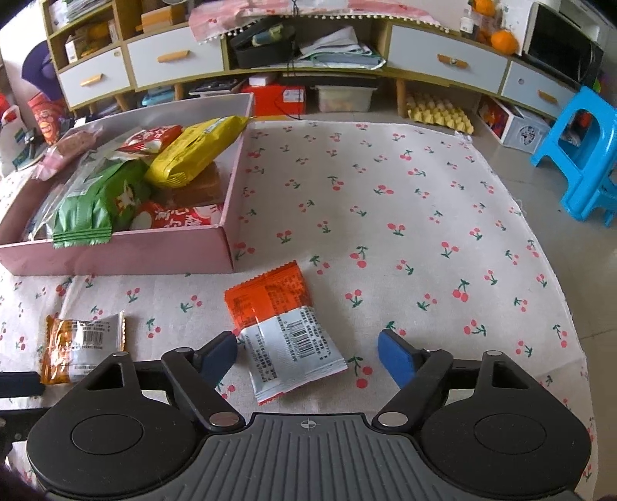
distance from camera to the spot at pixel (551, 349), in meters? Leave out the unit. 0.138
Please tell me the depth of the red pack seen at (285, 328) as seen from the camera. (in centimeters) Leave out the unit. 14.9
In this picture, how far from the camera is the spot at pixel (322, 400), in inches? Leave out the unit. 5.4
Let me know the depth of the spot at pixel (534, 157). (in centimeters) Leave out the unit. 85.2
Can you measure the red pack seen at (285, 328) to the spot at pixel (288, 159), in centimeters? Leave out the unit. 17.0
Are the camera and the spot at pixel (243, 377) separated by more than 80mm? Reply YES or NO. YES
